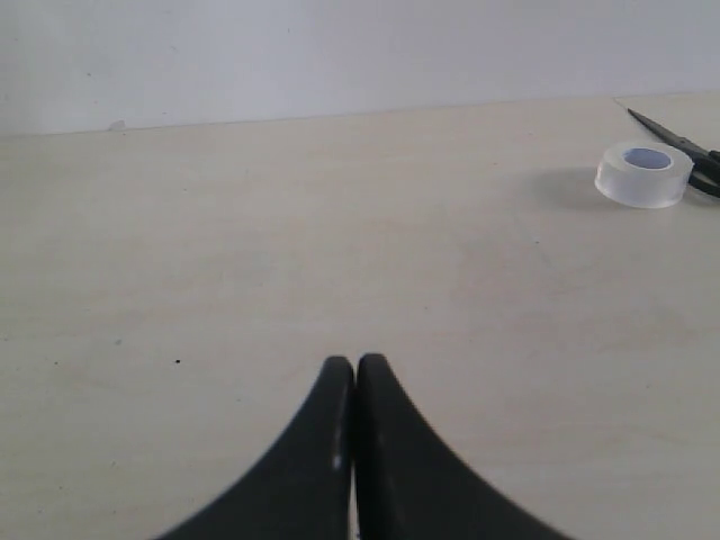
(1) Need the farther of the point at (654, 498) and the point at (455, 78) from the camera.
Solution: the point at (455, 78)
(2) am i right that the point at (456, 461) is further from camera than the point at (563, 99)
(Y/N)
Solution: N
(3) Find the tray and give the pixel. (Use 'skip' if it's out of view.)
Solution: skip
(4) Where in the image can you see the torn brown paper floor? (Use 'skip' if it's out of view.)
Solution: skip
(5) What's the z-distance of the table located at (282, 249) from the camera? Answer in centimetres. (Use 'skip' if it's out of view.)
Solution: 46.0 cm
